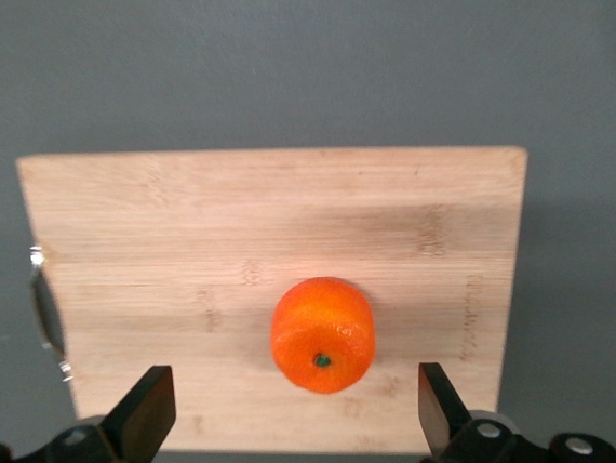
The surface at 613,437 appears at a camera distance of 32.6 cm.
In camera coordinates, the orange at pixel 323,334 has a depth of 24.5 cm.
Going straight from the surface at 206,288 to the surface at 285,434 covers 13.6 cm.
The segment joining the orange at pixel 323,334 and the surface at 399,452 has a length of 15.9 cm.
Between the surface at 317,15 and the surface at 206,288, the more distant from the lens is the surface at 206,288.
Measured from the camera, the surface at 399,452 is 33.2 cm away.
Seen from the camera, the surface at 568,370 lies at a depth of 31.2 cm.
